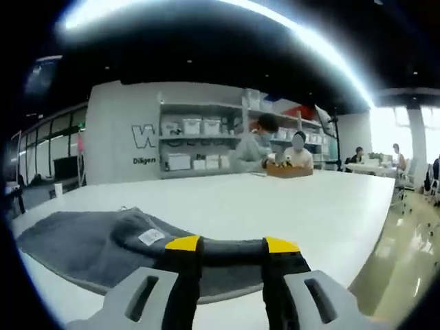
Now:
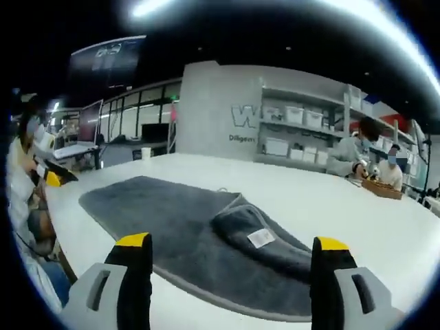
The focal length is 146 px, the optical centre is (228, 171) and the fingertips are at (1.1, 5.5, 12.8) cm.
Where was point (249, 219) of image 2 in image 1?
[137, 223]
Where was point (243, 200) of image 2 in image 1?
[138, 212]
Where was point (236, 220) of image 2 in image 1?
[125, 226]
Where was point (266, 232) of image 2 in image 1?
[155, 232]
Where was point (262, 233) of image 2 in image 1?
[150, 232]
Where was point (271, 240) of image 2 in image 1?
[160, 237]
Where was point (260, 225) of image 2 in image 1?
[148, 226]
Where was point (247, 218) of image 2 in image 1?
[134, 222]
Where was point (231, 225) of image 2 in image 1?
[123, 232]
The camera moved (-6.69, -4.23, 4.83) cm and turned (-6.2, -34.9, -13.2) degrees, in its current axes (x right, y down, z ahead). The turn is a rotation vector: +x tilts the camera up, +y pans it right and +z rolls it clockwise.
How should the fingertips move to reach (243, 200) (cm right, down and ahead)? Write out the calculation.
Match in image 1: (138, 212)
Lens distortion: too large to triangulate
Depth ≈ 39.2 cm
Right of the camera ≈ 4.2 cm
Down from the camera ≈ 7.9 cm
Offset = (right, down, depth) - fingertips = (4.2, 7.9, 39.2) - (1.1, 5.5, 12.8) = (3.1, 2.4, 26.4) cm
Between the fingers? no
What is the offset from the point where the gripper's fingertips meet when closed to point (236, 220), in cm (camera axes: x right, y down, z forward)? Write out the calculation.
Match in image 1: (125, 226)
Lens distortion: too large to triangulate
Depth ≈ 25.6 cm
Right of the camera ≈ 1.4 cm
Down from the camera ≈ 8.9 cm
Offset = (right, down, depth) - fingertips = (1.4, 8.9, 25.6) - (1.1, 5.5, 12.8) = (0.3, 3.4, 12.8) cm
Between the fingers? no
